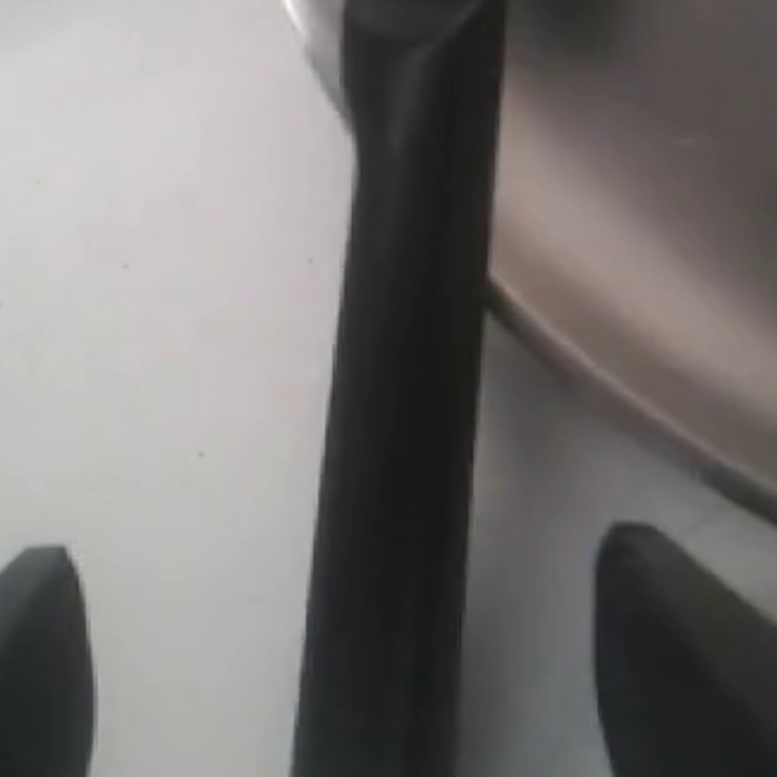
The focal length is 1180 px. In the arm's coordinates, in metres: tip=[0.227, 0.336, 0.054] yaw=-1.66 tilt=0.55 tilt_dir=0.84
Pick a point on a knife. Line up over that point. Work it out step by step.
Knife: pixel (421, 49)
Spot straight below the gripper: (375, 624)
Offset right in the image ≈ 0.004 m
Offset up in the image ≈ 0.064 m
Image right, in the arm's axes = (cos(yaw), sin(yaw)) = (cos(-1.66), sin(-1.66)) = (-0.089, -0.996)
Image up, in the arm's axes = (-sin(yaw), cos(yaw)) = (0.996, -0.089)
Move = offset right × image right + offset up × image up = 0.004 × (-0.089, -0.996) + 0.064 × (0.996, -0.089) = (0.063, -0.010) m
New position = tip + move = (0.227, 0.336) + (0.063, -0.010) = (0.290, 0.326) m
Distance to move = √(0.063² + (-0.010)²) = 0.064 m
Lined up to begin with (within 0.02 m)? 0.064 ≥ 0.02, so no
